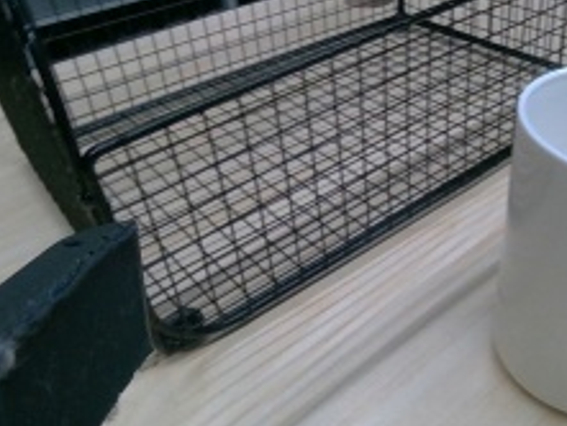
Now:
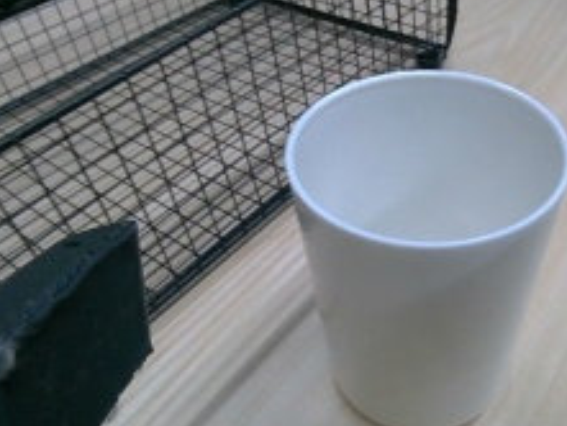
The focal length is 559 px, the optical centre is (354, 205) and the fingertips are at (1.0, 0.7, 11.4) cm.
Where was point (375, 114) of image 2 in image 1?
out of view
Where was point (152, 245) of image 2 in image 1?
[304, 225]
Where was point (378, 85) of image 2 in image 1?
out of view
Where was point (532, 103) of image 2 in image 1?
out of view
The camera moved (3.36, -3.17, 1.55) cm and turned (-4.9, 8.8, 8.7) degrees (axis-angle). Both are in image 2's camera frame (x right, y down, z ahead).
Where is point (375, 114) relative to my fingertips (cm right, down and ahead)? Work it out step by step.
Match in image 1: out of view, so can't triangulate
Estimated depth ~ 17.4 cm
Right of the camera = (x - centre x) * depth / focal length = (375 - 354) * 17.4 / 559 = 0.7 cm
Down from the camera = (y - centre y) * depth / focal length = (114 - 205) * 17.4 / 559 = -2.8 cm
From the fingertips = (right, down, depth) - fingertips = (0.7, -2.8, 17.4) - (1.0, 0.7, 11.4) = (-0.3, -3.5, 6.0) cm
If I closed now, would that point be between the fingertips? no
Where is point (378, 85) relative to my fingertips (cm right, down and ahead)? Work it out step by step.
Match in image 1: out of view, so can't triangulate
Estimated depth ~ 16.9 cm
Right of the camera = (x - centre x) * depth / focal length = (378 - 354) * 16.9 / 559 = 0.7 cm
Down from the camera = (y - centre y) * depth / focal length = (85 - 205) * 16.9 / 559 = -3.6 cm
From the fingertips = (right, down, depth) - fingertips = (0.7, -3.6, 16.9) - (1.0, 0.7, 11.4) = (-0.3, -4.3, 5.5) cm
If I closed now, would that point be between the fingertips? no
